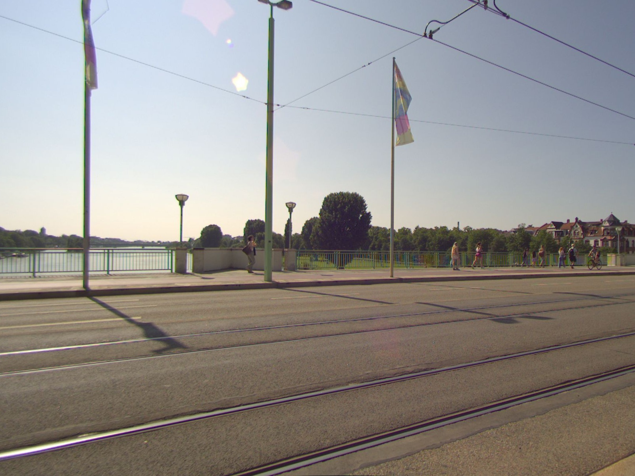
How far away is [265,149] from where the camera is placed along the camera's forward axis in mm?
15490

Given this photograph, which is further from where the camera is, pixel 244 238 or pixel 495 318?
pixel 244 238

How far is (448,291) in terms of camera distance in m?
12.4

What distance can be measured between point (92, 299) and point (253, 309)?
4957 mm

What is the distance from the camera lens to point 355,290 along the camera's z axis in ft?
41.5

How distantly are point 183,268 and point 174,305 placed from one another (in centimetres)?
908

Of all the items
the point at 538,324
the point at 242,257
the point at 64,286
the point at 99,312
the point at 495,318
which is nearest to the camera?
the point at 538,324

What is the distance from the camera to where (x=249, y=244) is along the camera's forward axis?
18827 millimetres

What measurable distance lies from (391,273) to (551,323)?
37.7 ft

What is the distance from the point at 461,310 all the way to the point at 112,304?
26.9 ft

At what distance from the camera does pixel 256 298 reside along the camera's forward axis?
10811mm

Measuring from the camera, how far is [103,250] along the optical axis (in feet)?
56.8

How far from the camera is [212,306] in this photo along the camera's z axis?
30.6 ft

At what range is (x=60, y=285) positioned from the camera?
12680mm

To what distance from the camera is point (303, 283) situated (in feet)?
50.8

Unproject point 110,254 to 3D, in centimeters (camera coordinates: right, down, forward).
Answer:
(-881, 70, 1740)

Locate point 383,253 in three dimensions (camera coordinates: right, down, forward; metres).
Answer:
(4.00, 0.92, 23.47)

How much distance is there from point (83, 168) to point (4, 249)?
606 centimetres

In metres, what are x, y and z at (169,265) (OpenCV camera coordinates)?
(-6.72, 1.21, 18.35)

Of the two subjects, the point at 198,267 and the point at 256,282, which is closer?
the point at 256,282

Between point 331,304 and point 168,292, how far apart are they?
5769 mm

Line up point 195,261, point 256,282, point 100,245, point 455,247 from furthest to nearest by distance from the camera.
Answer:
point 455,247, point 195,261, point 100,245, point 256,282

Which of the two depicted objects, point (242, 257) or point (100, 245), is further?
point (242, 257)
